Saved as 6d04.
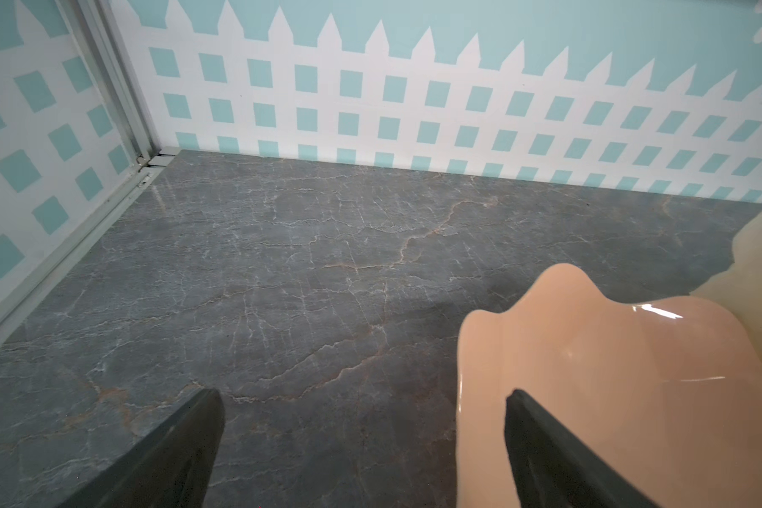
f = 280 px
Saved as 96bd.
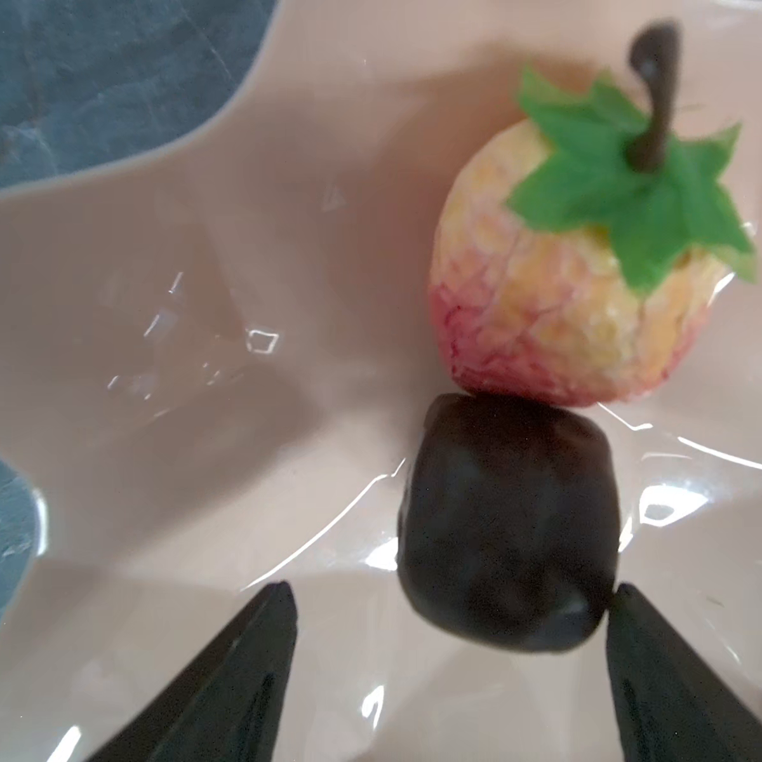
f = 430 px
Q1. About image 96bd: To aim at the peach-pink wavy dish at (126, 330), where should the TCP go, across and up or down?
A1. 6.2 centimetres to the left, then 5.6 centimetres up

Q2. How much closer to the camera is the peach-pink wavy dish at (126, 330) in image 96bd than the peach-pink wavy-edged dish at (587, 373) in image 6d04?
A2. 11.3 centimetres

